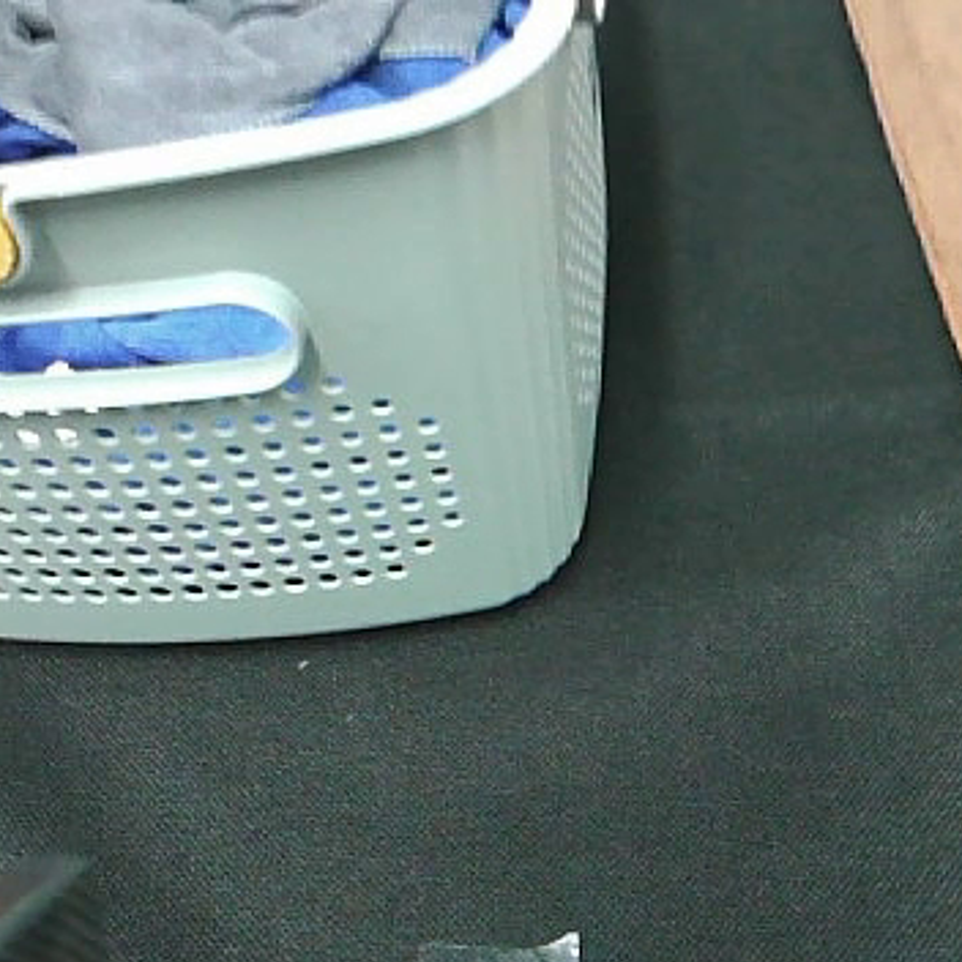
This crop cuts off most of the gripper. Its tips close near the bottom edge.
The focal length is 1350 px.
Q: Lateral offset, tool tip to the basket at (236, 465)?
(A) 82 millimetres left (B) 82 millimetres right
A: A
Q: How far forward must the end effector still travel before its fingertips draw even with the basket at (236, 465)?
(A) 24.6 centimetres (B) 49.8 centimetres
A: A
